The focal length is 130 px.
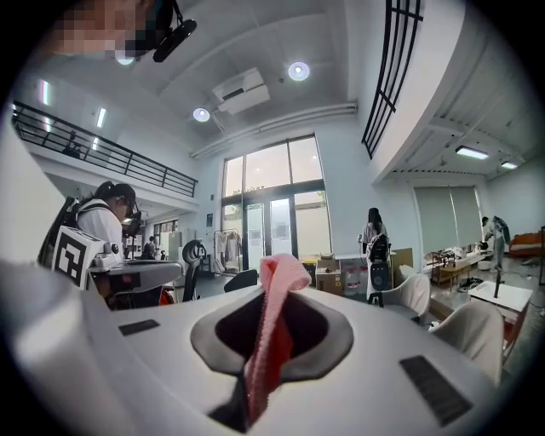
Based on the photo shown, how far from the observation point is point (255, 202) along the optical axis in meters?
4.097

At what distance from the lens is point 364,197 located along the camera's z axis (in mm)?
2827

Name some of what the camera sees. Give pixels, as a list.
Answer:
- pink cloth (280, 273)

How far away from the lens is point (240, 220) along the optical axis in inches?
163.32

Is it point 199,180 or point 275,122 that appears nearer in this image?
point 275,122

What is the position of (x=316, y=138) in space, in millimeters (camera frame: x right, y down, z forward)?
(1270, -2580, 3498)

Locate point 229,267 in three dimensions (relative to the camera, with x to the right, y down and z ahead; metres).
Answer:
(-1.500, 1.523, 3.927)

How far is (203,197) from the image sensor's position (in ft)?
14.698

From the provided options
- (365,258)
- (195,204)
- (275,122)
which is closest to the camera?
(365,258)

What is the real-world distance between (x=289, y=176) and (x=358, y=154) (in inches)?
84.51

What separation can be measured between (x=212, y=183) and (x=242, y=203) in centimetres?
153.0

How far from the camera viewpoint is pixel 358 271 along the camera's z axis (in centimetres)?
221.0

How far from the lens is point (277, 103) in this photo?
3.635m

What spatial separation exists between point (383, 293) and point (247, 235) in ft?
12.167

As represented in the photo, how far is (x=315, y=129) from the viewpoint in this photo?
3527 millimetres

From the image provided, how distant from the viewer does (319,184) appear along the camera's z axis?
3.507 metres

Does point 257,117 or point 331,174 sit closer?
point 331,174

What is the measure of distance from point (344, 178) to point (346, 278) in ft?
7.990
